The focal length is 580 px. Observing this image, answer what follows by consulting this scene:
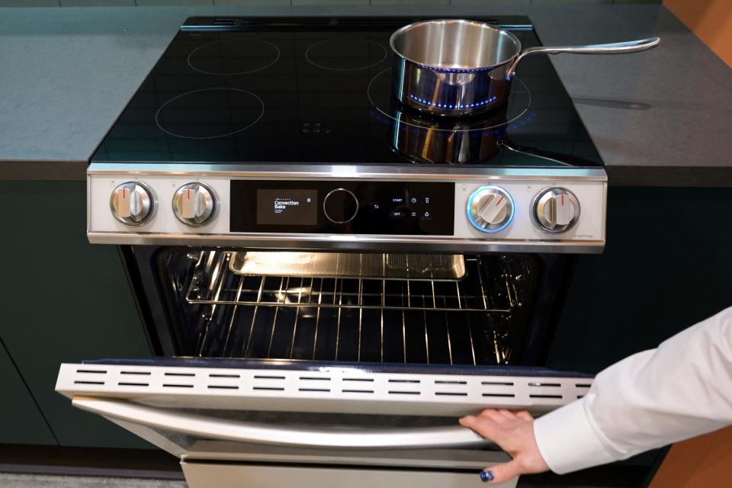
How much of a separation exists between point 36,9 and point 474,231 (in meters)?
1.29

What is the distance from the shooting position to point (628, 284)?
112 centimetres

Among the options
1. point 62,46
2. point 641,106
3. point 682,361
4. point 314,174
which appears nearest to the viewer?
point 682,361

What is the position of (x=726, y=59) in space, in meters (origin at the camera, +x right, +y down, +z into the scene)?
(0.77, -0.39, 1.24)

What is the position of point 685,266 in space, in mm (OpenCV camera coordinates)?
(605, 43, 1096)

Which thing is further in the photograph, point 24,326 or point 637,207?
point 24,326

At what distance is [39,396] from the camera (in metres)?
1.36

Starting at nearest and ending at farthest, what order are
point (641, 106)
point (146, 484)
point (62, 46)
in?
point (641, 106), point (62, 46), point (146, 484)

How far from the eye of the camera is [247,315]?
1.35 meters

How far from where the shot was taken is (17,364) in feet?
4.26

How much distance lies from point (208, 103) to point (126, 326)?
49 centimetres

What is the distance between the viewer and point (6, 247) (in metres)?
1.10

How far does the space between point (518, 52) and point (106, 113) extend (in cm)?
76

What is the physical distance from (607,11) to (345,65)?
2.36 ft

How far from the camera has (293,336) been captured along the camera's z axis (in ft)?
4.32

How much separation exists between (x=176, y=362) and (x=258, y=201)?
29cm

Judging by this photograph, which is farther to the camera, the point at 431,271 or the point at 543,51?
the point at 431,271

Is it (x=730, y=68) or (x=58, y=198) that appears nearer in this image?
(x=58, y=198)

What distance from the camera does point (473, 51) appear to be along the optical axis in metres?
1.18

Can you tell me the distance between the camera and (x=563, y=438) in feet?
2.52

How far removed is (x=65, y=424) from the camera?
4.65 feet

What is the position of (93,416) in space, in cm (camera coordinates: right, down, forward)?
(-65, 41, 138)

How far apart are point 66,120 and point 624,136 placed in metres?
1.00
